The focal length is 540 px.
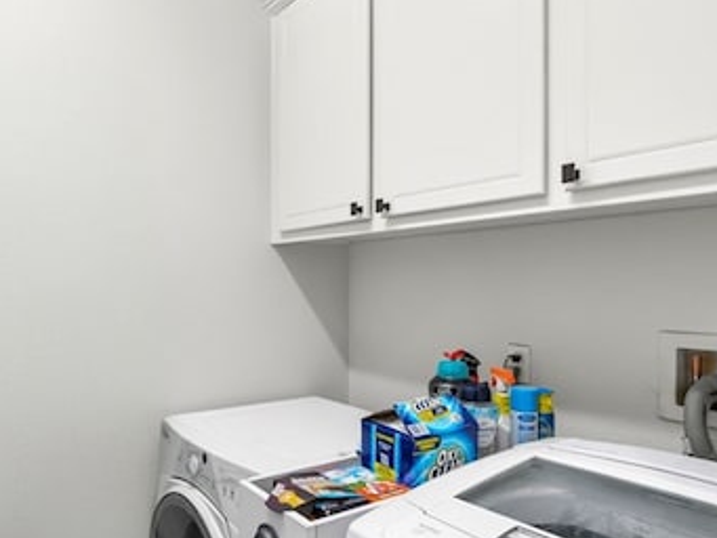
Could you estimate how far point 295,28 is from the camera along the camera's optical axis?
1904 millimetres

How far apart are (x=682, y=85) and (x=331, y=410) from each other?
1343 millimetres

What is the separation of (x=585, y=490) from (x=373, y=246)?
1.20 meters

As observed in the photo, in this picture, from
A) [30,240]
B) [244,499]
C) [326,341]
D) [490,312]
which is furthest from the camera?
[326,341]

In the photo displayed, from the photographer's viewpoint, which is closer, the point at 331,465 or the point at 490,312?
the point at 331,465

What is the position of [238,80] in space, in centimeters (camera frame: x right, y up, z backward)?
(-45, 70, -194)

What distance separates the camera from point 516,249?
168 centimetres

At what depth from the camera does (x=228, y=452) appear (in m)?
1.36

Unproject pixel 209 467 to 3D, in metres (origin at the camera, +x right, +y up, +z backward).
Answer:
(-0.40, -0.52, -1.37)

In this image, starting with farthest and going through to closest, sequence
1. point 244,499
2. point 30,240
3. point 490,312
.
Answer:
1. point 490,312
2. point 30,240
3. point 244,499

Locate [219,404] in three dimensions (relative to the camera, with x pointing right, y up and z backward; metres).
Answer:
(-0.51, -0.49, -1.86)

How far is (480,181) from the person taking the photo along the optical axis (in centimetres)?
134

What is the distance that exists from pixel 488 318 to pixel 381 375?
546 millimetres

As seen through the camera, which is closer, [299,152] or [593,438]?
[593,438]

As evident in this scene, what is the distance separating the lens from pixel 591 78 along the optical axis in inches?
45.2

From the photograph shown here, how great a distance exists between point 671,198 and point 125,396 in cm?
154

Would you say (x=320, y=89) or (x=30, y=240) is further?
(x=320, y=89)

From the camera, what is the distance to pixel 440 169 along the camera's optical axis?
4.69ft

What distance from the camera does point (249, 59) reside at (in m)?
1.96

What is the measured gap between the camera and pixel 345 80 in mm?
1685

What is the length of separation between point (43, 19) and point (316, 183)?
98cm

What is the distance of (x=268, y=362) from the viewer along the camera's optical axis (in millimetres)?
1993

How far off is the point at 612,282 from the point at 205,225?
1.26 m
